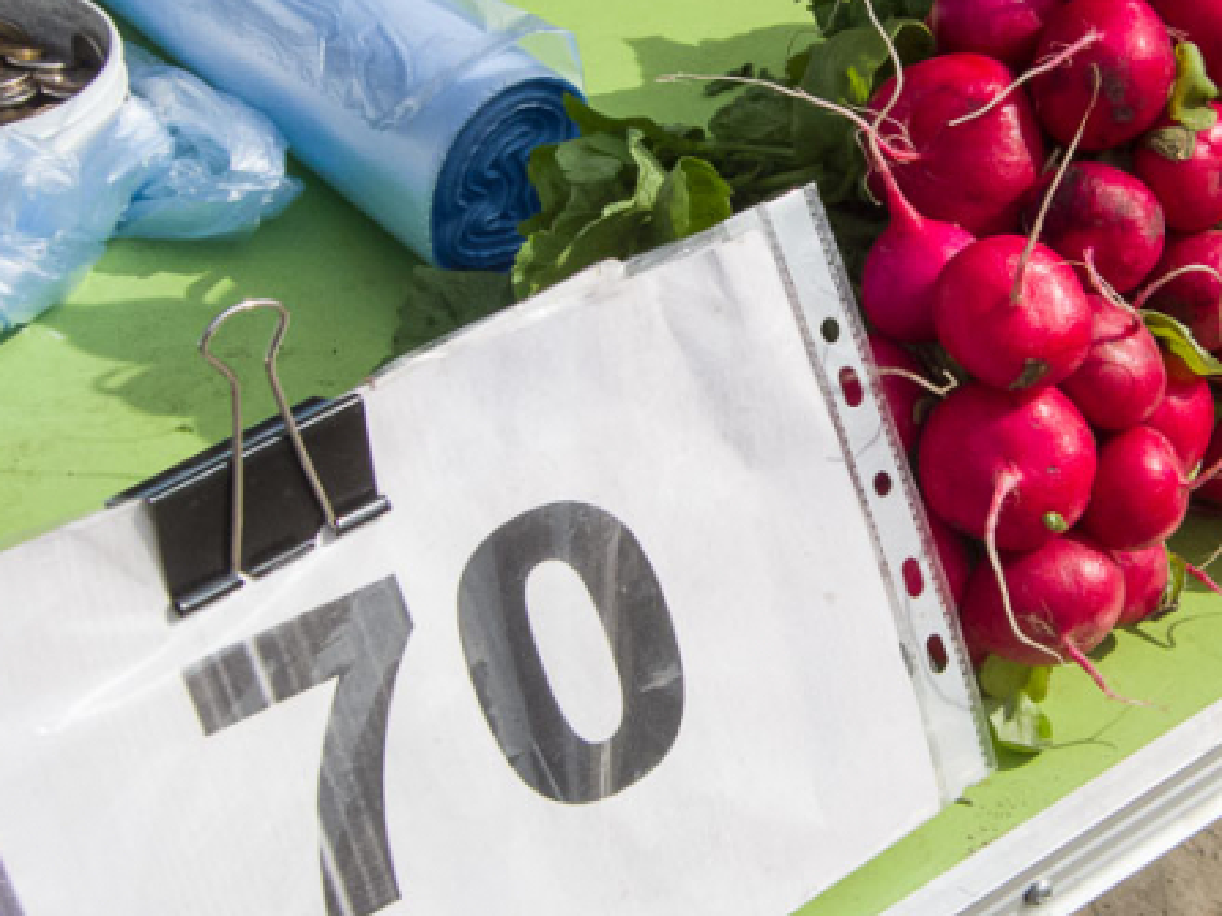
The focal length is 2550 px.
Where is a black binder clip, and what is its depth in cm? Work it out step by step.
Location: (261, 485)
Edge pixels: (173, 608), (345, 395)
Size in pixels = √((345 - 173)² + (608 - 395)²) = 274 px
Actual size ≈ 5.4 cm
Distance = focal length · actual size / size in pixels = 2550 · 5.4 / 274 = 50.3 cm
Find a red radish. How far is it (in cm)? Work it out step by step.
Location: (960, 140)
Edge pixels: (914, 66), (1010, 225)
Size in pixels = √((1010 - 914)² + (225 - 66)²) = 186 px
Actual size ≈ 4.5 cm
Distance = focal length · actual size / size in pixels = 2550 · 4.5 / 186 = 61.7 cm
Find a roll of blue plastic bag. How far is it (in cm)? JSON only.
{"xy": [288, 9], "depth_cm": 75.2}
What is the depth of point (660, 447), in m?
0.557
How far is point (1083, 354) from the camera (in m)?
0.609
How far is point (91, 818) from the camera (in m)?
0.485
